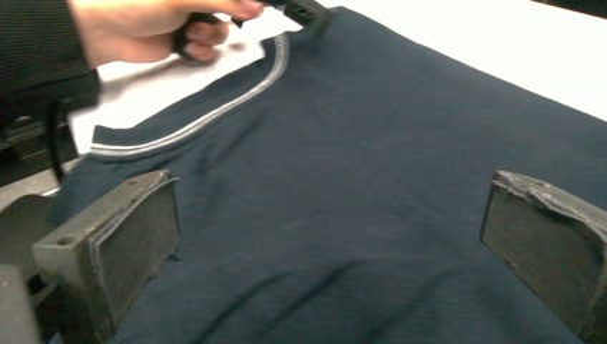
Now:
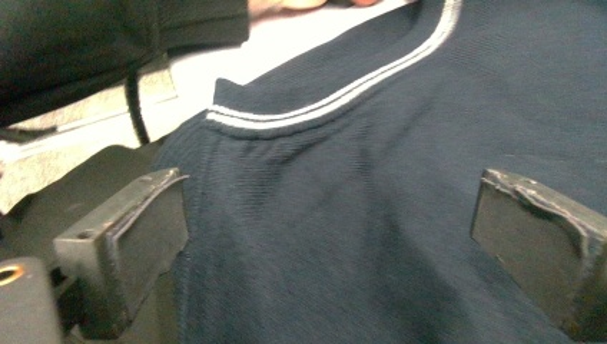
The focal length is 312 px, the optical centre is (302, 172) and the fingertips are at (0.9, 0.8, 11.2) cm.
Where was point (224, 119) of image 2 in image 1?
[98, 151]
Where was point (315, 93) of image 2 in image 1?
[171, 128]
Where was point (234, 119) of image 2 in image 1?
[106, 151]
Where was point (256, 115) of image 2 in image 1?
[125, 146]
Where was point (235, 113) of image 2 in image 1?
[108, 147]
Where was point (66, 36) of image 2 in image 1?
out of view
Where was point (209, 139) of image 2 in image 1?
[86, 166]
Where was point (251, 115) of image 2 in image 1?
[120, 146]
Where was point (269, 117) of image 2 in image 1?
[134, 147]
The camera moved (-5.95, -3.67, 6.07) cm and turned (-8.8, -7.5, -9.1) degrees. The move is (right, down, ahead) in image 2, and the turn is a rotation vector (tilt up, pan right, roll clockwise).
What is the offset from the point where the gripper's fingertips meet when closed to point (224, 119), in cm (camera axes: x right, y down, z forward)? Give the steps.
Same point in image 1: (98, 151)
Lens distortion: small
Corrected for the turn = (98, 151) rotated by (8.8, 7.5, 9.1) degrees = (156, 78)
Parallax in x = 156 - 224 = -68 px
Pixels from centre = 156 - 302 = -146 px
Depth = (focal length * move right - pixels from centre * move ahead) / parallax = (312 * (-5.95) - (-146) * 6.07) / (-68) = (-1856.4 - (-886.22)) / (-68) = -970.18 / (-68) = 14.3 cm
Right of the camera = (x - centre x) * depth / focal length = (224 - 302) * 14.3 / 312 = -3.6 cm
Down from the camera = (y - centre y) * depth / focal length = (119 - 172) * 14.3 / 312 = -2.4 cm
Offset = (right, down, depth) - fingertips = (-3.6, -2.4, 14.3) - (0.9, 0.8, 11.2) = (-4.5, -3.2, 3.1) cm
If I closed now, would that point be between the fingertips? no
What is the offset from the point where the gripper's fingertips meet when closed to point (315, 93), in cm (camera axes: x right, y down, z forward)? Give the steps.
Same point in image 1: (171, 128)
Lens distortion: small
Corrected for the turn = (171, 128) rotated by (8.8, 7.5, 9.1) degrees = (225, 64)
Parallax in x = 225 - 315 = -90 px
Pixels from centre = 225 - 302 = -77 px
Depth = (focal length * move right - pixels from centre * move ahead) / parallax = (312 * (-5.95) - (-77) * 6.07) / (-90) = (-1856.4 - (-467.39)) / (-90) = -1389.01 / (-90) = 15.4 cm
Right of the camera = (x - centre x) * depth / focal length = (315 - 302) * 15.4 / 312 = 0.6 cm
Down from the camera = (y - centre y) * depth / focal length = (93 - 172) * 15.4 / 312 = -3.9 cm
Offset = (right, down, depth) - fingertips = (0.6, -3.9, 15.4) - (0.9, 0.8, 11.2) = (-0.3, -4.7, 4.2) cm
If I closed now, would that point be between the fingertips? no
